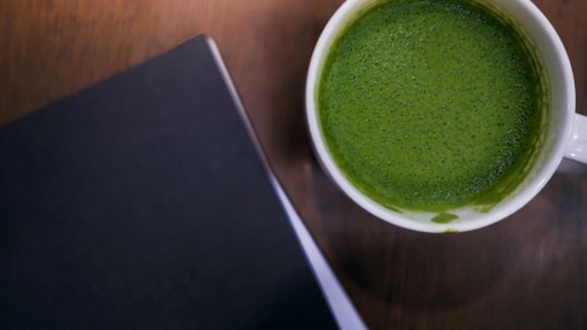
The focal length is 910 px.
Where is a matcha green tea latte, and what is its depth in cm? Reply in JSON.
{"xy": [432, 102], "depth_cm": 33.0}
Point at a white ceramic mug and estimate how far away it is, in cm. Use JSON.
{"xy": [563, 119], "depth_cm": 31.1}
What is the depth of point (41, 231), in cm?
35.5
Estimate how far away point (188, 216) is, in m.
0.35
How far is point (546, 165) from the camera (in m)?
0.31
